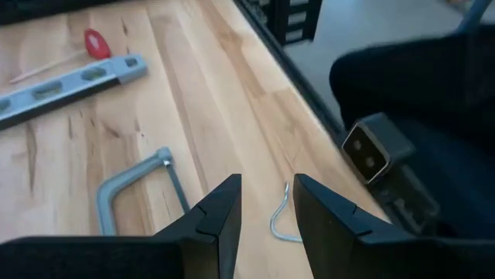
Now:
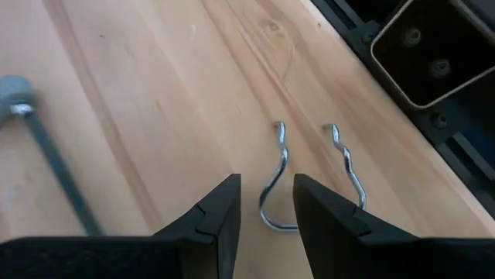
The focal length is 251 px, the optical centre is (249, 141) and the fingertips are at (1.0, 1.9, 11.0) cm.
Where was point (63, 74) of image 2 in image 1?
[183, 146]
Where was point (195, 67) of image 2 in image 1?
[246, 148]
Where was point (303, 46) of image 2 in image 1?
[307, 142]
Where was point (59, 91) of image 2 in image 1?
[181, 155]
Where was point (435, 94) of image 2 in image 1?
[371, 176]
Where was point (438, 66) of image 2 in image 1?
[369, 160]
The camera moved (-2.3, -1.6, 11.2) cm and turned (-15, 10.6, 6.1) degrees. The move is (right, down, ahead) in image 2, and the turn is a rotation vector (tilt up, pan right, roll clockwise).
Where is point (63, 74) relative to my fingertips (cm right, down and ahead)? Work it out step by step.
In image 1: (183, 146)
Lens distortion: small
Without the rotation = (183, 146) rotated by (15, -10.6, -6.1) degrees = (125, 87)
Parallax in x = 125 - 63 = 62 px
Pixels from centre = 125 - 249 = -124 px
Depth = (focal length · move right - pixels from centre · move ahead) / parallax = (251 · (-2.3) - (-124) · 11.2) / 62 = (-577.3 - (-1388.8)) / 62 = 811.5 / 62 = 13.1 cm
Right of the camera ≈ -9.9 cm
Down from the camera ≈ -3.6 cm
From the fingertips = (right, down, depth) - fingertips = (-9.9, -3.6, 13.1) - (1.0, 1.9, 11.0) = (-10.9, -5.5, 2.1) cm
Between the fingers? no
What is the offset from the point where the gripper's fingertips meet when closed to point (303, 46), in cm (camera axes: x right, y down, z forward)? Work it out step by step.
In image 1: (307, 142)
Lens distortion: small
Without the rotation = (307, 142) rotated by (15, -10.6, -6.1) degrees = (257, 72)
Parallax in x = 257 - 303 = -46 px
Pixels from centre = 257 - 249 = 8 px
Depth = (focal length · move right - pixels from centre · move ahead) / parallax = (251 · (-2.3) - 8 · 11.2) / (-46) = (-577.3 - 89.6) / (-46) = -666.9 / (-46) = 14.5 cm
Right of the camera = (x - centre x) · depth / focal length = (303 - 249) · 14.5 / 251 = 3.1 cm
Down from the camera = (y - centre y) · depth / focal length = (46 - 141) · 14.5 / 251 = -5.5 cm
From the fingertips = (right, down, depth) - fingertips = (3.1, -5.5, 14.5) - (1.0, 1.9, 11.0) = (2.1, -7.4, 3.5) cm
Between the fingers? no
